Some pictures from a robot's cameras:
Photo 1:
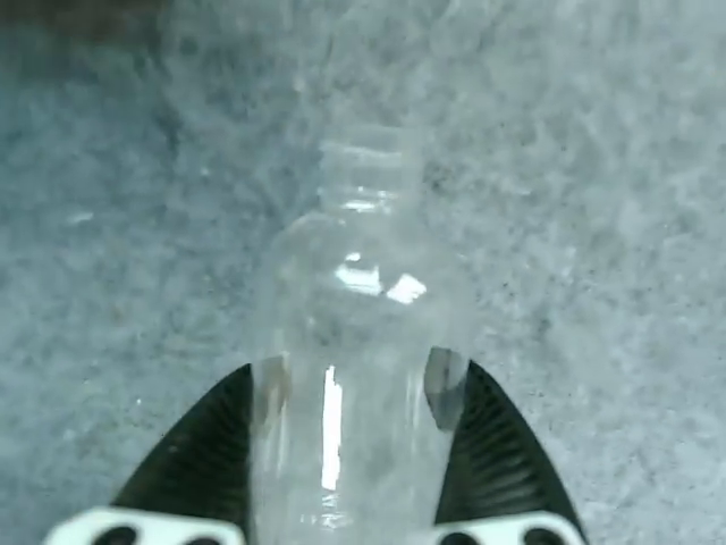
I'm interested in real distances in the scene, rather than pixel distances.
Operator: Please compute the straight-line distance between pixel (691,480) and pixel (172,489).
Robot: 7.0 in
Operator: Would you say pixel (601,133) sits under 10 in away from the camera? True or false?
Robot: true
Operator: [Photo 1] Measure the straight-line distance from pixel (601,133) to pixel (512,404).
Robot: 3.7 in
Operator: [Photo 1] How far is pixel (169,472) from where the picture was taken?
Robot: 3.3 in
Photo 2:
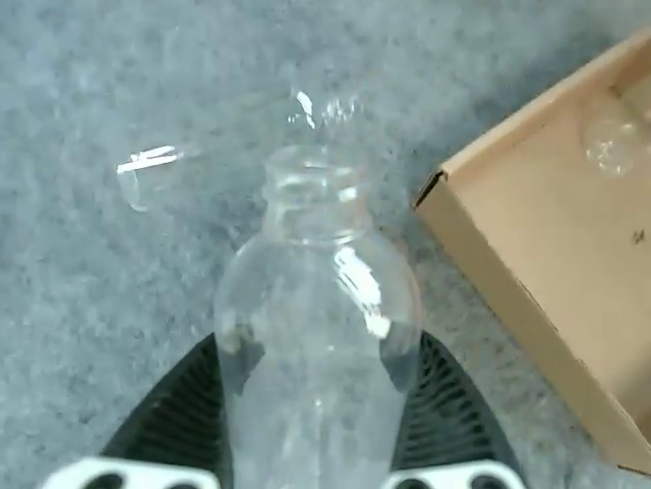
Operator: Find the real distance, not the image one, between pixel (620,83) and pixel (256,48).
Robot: 8.0 in
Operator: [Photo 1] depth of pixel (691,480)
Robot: 7.1 in
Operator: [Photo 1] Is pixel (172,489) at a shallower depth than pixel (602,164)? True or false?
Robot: true
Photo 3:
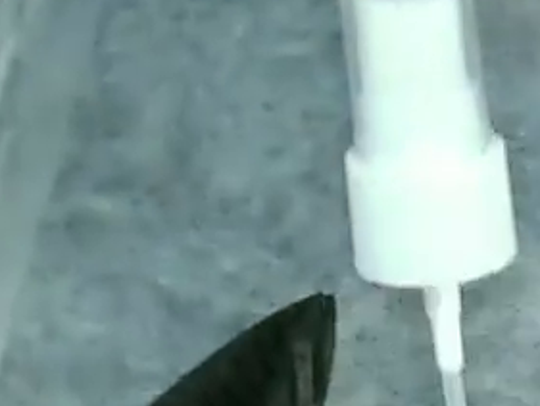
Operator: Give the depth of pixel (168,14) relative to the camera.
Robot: 5.0 in
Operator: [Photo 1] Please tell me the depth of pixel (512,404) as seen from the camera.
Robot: 4.2 in
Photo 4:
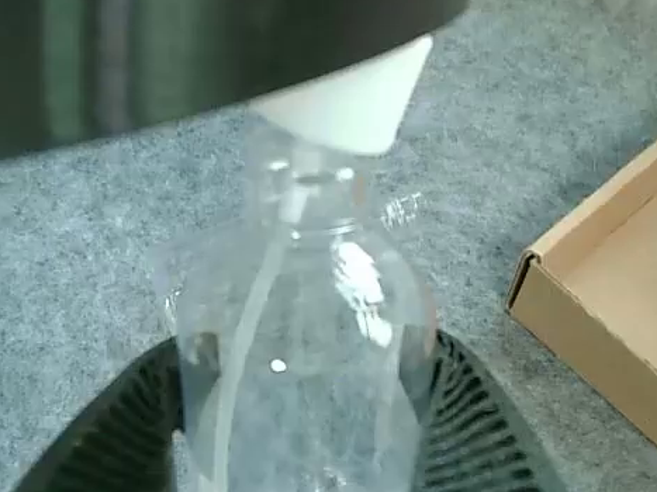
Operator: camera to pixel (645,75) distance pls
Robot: 13.4 in
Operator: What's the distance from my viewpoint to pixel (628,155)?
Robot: 12.0 in
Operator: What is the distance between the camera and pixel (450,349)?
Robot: 4.6 in
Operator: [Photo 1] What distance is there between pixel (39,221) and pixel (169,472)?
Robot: 3.9 in
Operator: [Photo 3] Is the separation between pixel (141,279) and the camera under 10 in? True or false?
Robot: true
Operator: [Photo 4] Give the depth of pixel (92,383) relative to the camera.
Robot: 9.6 in
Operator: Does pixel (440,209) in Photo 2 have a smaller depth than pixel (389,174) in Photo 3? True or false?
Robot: false
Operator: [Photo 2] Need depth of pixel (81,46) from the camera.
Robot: 9.0 in
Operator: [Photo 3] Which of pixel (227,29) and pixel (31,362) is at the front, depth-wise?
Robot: pixel (227,29)
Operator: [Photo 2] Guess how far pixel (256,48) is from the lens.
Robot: 9.5 in
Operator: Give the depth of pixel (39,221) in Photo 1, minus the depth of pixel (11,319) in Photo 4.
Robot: -4.5 in
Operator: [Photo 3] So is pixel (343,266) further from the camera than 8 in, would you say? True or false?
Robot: false
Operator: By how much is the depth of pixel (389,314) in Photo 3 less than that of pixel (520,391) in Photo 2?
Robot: 2.8 in
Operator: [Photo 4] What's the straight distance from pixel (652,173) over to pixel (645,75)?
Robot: 4.2 in
